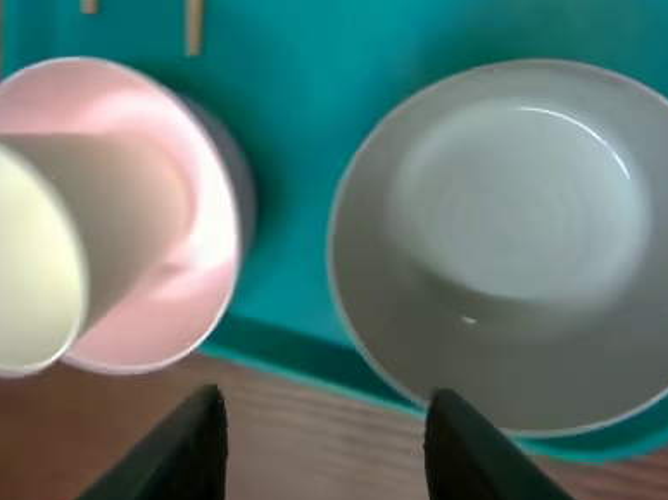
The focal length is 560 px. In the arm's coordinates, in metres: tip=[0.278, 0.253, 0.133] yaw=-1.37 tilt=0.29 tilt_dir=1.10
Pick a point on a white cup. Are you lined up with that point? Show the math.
White cup: pixel (19, 288)
Going straight down, the gripper lands at: (400, 225)
Offset right in the picture ≈ -0.117 m
Offset up in the picture ≈ -0.011 m
Picture right, in the arm's axes = (cos(yaw), sin(yaw)) = (cos(-1.37), sin(-1.37)) = (0.199, -0.980)
Picture up, in the arm's axes = (-sin(yaw), cos(yaw)) = (0.980, 0.199)
Move = offset right * picture right + offset up * picture up = -0.117 * (0.199, -0.980) + (-0.011) * (0.980, 0.199) = (-0.034, 0.112) m
Goal = tip + move = (0.278, 0.253) + (-0.034, 0.112) = (0.244, 0.365) m
Distance to move = sqrt((-0.034)^2 + 0.112^2) = 0.117 m
Lined up (within 0.02 m)? 0.117 >= 0.02, so no
